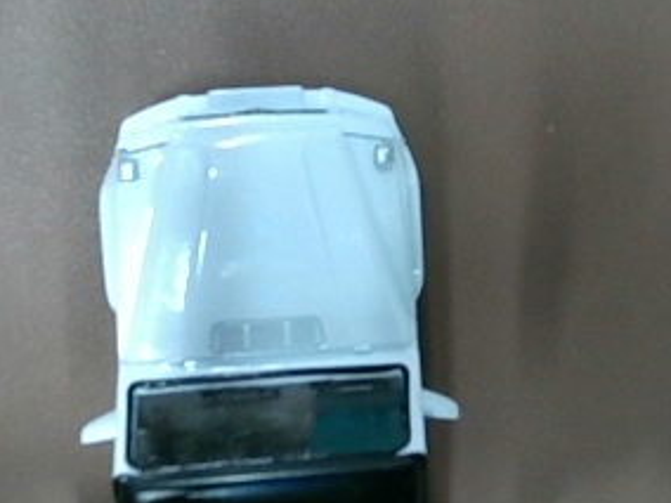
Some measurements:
Verify: the surface at x=388, y=492 has smaller depth from the camera than the surface at x=183, y=29. (Y/N)
Answer: Y
What is the depth value of the surface at x=90, y=154?
Answer: Estimated at 16.5 centimetres.
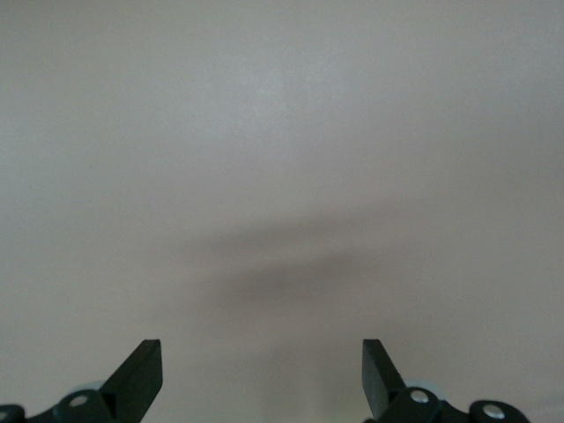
What is the depth value of the surface at x=510, y=20?
Answer: Estimated at 49.8 centimetres.
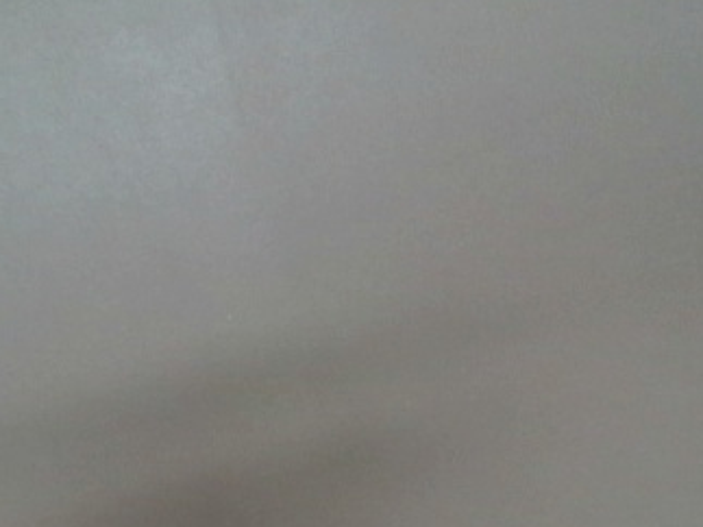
What is the depth value of the surface at x=538, y=14?
Answer: Estimated at 56.1 centimetres.
